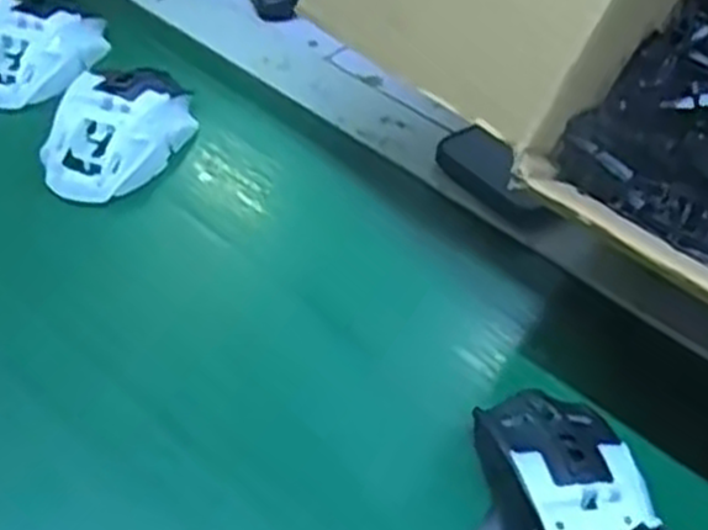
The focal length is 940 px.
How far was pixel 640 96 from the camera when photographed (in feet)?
1.324

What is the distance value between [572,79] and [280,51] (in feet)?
1.011

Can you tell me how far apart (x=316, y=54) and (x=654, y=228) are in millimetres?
334

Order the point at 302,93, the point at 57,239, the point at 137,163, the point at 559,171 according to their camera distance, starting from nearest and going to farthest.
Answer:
the point at 559,171 < the point at 137,163 < the point at 302,93 < the point at 57,239

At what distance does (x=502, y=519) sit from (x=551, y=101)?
6.87 inches

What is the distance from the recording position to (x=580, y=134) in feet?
1.335

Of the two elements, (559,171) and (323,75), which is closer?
(559,171)

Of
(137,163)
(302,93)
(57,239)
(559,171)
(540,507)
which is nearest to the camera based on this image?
(540,507)

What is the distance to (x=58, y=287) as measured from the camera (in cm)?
74.8

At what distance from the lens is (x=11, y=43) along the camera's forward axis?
0.575 m

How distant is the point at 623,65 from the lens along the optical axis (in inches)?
16.58

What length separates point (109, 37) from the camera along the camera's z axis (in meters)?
0.644

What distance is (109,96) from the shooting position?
53.5 cm

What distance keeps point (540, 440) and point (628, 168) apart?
4.70 inches

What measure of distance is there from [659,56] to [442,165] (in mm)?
179

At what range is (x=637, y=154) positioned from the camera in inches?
15.50

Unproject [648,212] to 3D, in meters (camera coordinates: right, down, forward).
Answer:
(0.123, -0.022, 0.394)

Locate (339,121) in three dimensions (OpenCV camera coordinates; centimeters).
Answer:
(-0.9, -9.0, 59.1)

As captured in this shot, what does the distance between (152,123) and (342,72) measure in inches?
6.41

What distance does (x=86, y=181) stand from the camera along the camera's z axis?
52.2 cm

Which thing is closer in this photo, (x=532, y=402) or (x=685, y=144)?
(x=685, y=144)

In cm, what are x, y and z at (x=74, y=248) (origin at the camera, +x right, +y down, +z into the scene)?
(-21.9, -1.3, 73.7)

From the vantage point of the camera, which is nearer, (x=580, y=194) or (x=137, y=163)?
(x=580, y=194)
